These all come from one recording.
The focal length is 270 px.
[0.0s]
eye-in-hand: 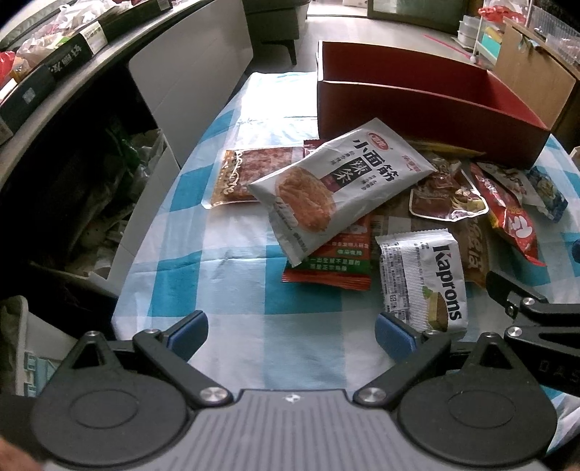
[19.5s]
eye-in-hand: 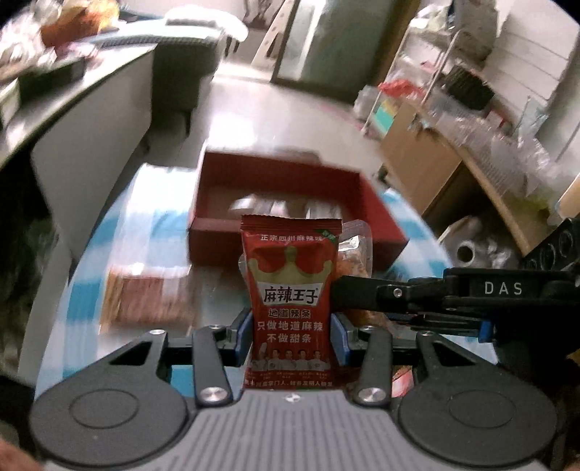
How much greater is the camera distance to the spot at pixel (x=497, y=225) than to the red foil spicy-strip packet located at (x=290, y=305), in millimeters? 497 millimetres
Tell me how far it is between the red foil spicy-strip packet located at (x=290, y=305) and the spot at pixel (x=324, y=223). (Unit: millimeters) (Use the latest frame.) 51 millimetres
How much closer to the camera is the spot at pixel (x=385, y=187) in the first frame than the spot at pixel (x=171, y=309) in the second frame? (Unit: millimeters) 69 millimetres
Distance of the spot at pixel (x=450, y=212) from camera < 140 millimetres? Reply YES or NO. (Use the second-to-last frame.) NO
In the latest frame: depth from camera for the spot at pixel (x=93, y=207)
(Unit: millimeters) 458 millimetres
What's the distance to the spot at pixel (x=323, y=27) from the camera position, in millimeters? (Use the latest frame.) 1362 millimetres
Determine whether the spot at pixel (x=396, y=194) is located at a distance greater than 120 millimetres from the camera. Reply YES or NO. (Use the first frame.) YES
